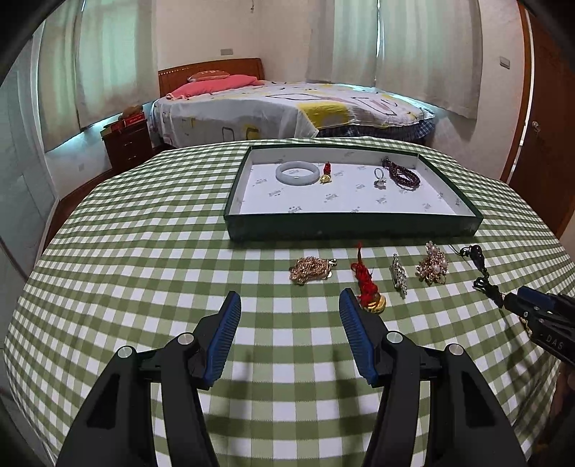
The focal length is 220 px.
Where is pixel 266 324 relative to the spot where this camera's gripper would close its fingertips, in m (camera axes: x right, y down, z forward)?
(-0.018, 0.032, 0.032)

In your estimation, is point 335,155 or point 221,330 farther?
point 335,155

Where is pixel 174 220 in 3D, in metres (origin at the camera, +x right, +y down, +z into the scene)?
(-0.153, -0.026, 0.263)

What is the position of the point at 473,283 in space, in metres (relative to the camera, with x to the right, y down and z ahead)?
(0.202, 0.049, 0.176)

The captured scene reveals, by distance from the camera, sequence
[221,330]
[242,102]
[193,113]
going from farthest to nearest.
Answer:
[193,113]
[242,102]
[221,330]

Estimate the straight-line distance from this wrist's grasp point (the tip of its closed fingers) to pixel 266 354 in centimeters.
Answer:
5.3

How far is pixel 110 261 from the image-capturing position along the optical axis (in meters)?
0.205

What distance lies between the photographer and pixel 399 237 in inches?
9.24

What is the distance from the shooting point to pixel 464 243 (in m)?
0.228

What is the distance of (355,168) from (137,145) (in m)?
2.079

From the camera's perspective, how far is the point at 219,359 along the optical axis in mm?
75

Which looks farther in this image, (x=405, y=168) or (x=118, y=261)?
(x=405, y=168)

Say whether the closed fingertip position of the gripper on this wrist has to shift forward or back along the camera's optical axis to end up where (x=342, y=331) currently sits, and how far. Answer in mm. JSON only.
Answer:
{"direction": "forward", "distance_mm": 27}

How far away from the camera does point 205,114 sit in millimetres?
918

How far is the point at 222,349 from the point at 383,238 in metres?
0.210

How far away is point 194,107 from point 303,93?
61.2 centimetres

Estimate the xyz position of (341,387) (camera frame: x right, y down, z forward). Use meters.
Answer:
(0.035, 0.102, 0.124)

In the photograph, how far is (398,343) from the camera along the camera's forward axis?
0.069 m

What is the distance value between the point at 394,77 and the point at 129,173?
191.4 cm

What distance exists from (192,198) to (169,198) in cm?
4.2

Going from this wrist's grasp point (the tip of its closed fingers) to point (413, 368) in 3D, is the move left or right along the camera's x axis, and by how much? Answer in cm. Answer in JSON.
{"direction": "right", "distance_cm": 4.2}

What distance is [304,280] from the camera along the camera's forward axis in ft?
0.632

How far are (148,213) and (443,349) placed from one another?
38.8cm

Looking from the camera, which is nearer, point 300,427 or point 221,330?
point 221,330

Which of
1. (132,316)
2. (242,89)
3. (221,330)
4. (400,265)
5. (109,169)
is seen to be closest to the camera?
(221,330)

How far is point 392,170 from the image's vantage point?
338mm

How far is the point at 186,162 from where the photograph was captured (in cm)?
41.2
